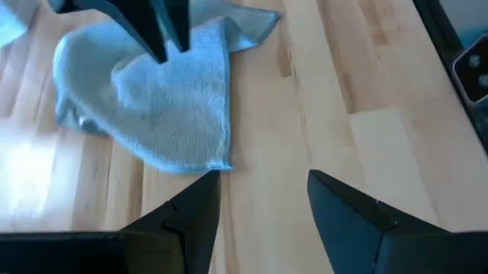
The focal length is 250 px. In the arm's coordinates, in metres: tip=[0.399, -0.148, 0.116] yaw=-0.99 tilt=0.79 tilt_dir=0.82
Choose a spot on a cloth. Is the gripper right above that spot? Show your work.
Cloth: pixel (165, 114)
Spot straight below the gripper: (290, 214)
Gap right in the image ~ -0.137 m
Gap up in the image ~ 0.116 m
Image right, in the arm's axes = (cos(yaw), sin(yaw)) = (cos(-0.99), sin(-0.99)) = (0.549, -0.836)
Image up, in the arm's axes = (-sin(yaw), cos(yaw)) = (0.836, 0.549)
Move = gap right * image right + gap up * image up = -0.137 * (0.549, -0.836) + 0.116 * (0.836, 0.549) = (0.022, 0.178) m
Target = tip + move = (0.399, -0.148) + (0.022, 0.178) = (0.421, 0.030) m
Distance to move = sqrt(0.022**2 + 0.178**2) = 0.179 m
Lined up (within 0.02 m)? 0.179 >= 0.02, so no
